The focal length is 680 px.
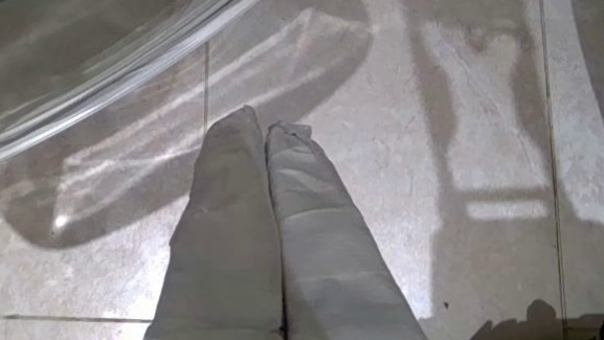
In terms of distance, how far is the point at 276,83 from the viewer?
0.671 meters

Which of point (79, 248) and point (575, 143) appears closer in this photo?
point (79, 248)

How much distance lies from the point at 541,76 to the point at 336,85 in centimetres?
20.2

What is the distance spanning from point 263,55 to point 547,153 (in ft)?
0.946

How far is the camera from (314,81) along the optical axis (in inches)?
26.64

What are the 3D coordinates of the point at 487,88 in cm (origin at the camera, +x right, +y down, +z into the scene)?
(17.6, -8.0, 69.9)

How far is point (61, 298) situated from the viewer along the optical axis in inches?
23.64

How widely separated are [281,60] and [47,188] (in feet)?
0.846

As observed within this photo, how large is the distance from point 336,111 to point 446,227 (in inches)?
5.91

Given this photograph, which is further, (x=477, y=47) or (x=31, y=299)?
(x=477, y=47)

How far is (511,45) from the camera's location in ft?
2.334

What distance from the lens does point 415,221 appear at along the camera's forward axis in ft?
2.173

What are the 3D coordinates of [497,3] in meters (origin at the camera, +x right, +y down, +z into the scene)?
(0.191, -0.166, 0.718)

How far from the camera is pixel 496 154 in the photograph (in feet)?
2.252

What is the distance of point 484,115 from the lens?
0.693 meters

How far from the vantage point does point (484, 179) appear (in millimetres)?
680

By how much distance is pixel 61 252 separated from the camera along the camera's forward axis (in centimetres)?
60.9

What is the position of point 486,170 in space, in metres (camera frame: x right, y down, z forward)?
(0.171, 0.000, 0.682)

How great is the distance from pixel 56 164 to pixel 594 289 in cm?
51.4

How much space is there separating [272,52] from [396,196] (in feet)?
0.599
